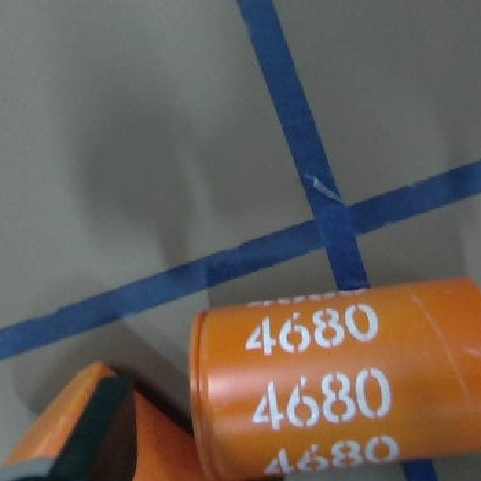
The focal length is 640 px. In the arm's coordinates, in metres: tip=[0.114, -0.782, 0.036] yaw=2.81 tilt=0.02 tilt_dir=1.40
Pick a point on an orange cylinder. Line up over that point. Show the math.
Orange cylinder: pixel (382, 375)
Spot straight below the gripper: (323, 387)
Error right in the image ≈ 0.015 m
Error up in the image ≈ 0.003 m
Image right, in the arm's axes = (cos(yaw), sin(yaw)) = (cos(2.81), sin(2.81)) = (-0.946, 0.326)
Image up, in the arm's axes = (-sin(yaw), cos(yaw)) = (-0.326, -0.946)
Move = error right · image right + error up · image up = 0.015 · (-0.946, 0.326) + 0.003 · (-0.326, -0.946) = (-0.015, 0.002) m
New position = tip + move = (0.114, -0.782) + (-0.015, 0.002) = (0.099, -0.780) m
Distance to move = √((-0.015)² + 0.002²) = 0.015 m
Lined up before the move (within 0.02 m)? 0.015 < 0.02, so yes
